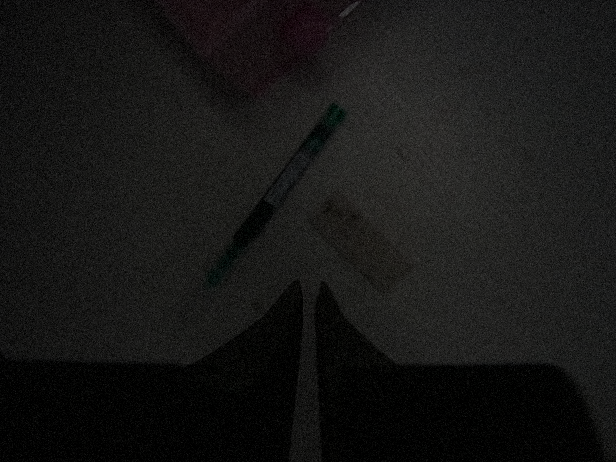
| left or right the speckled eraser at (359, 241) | Right. |
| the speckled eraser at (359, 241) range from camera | 21.6 cm. |
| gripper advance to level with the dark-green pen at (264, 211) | 6.7 cm. |
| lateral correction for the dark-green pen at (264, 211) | Left. |
